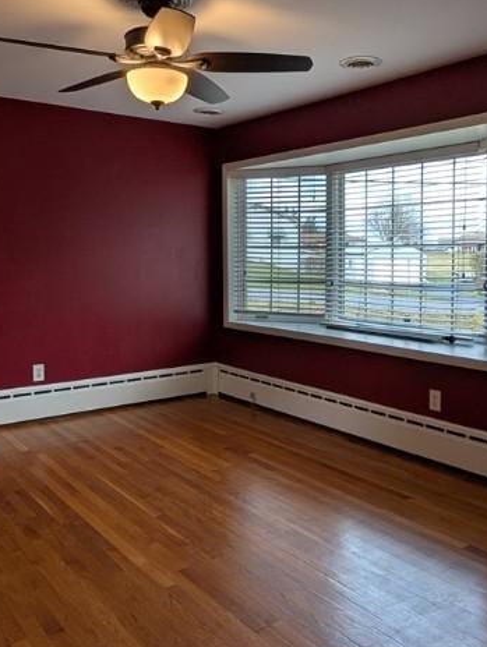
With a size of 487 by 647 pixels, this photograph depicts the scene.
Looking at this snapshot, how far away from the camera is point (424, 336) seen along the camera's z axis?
13.4 feet

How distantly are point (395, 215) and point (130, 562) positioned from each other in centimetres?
286

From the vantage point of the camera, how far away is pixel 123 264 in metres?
5.11

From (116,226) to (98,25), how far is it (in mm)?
2310

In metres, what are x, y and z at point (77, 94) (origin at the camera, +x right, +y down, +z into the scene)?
(-1.21, -1.68, 4.26)

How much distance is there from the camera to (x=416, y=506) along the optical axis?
124 inches

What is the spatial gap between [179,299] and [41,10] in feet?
10.1

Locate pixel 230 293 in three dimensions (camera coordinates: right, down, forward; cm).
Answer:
(-11, -29, 545)

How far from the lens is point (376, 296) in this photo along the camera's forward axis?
14.5 feet

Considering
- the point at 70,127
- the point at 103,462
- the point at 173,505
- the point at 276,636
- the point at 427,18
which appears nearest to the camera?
the point at 276,636

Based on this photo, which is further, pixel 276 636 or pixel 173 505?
pixel 173 505

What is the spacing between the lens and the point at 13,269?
15.0ft

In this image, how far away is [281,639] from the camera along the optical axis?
2.15 m

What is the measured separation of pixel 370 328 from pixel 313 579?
2.33 meters

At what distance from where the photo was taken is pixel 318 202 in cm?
477

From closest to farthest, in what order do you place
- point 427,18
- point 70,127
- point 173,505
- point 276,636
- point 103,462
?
point 276,636, point 427,18, point 173,505, point 103,462, point 70,127

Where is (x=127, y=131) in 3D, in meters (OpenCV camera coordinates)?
(-0.98, -1.64, 4.97)

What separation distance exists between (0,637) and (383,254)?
3.26 m

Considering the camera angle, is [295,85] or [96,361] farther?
[96,361]

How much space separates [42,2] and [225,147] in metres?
2.87

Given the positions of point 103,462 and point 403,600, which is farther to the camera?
point 103,462

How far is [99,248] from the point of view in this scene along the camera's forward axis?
4.96 meters

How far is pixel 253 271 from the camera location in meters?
5.32
